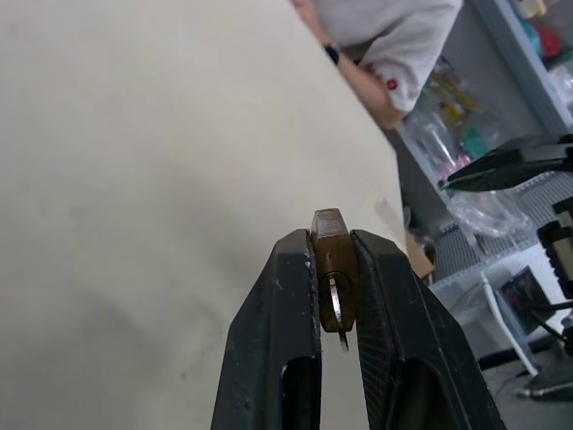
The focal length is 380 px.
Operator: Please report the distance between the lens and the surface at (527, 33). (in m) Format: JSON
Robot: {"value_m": 1.098}
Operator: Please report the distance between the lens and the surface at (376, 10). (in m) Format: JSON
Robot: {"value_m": 0.658}
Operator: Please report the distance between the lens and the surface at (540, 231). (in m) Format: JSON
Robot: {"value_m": 0.181}
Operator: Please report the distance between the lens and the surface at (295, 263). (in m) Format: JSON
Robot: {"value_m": 0.077}
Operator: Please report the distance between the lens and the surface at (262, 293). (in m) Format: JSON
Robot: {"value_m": 0.072}
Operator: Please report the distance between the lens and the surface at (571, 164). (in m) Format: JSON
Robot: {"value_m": 0.188}
